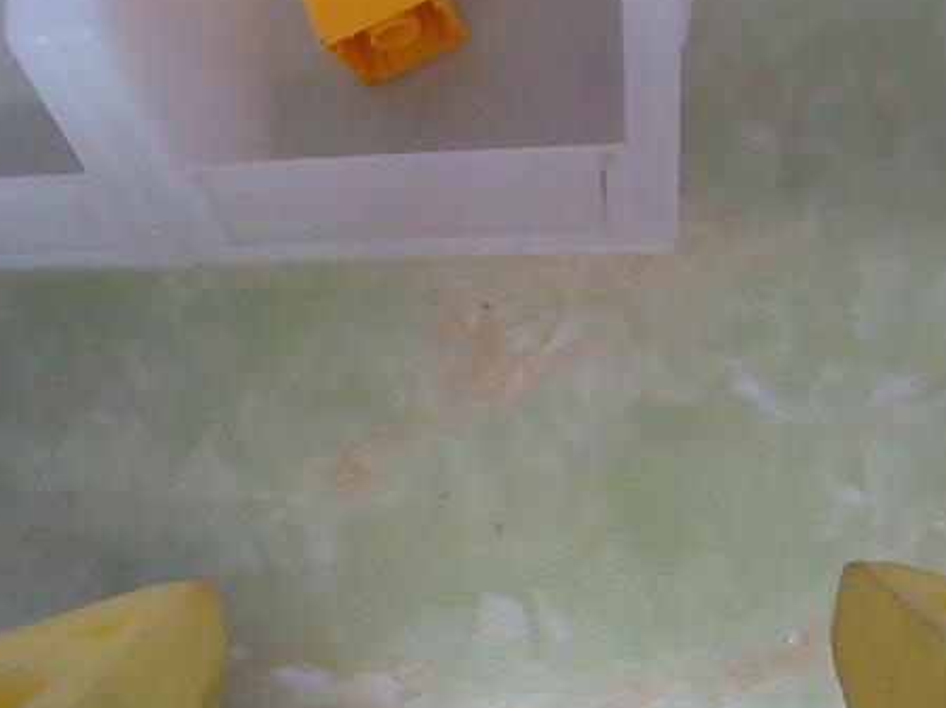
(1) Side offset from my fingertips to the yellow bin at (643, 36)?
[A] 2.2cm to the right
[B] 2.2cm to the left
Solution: [A] 2.2cm to the right
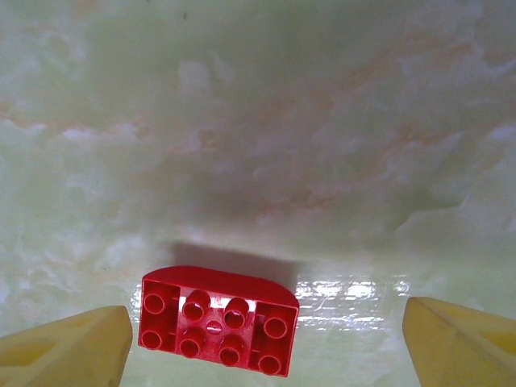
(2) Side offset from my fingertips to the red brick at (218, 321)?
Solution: 1.9cm to the left
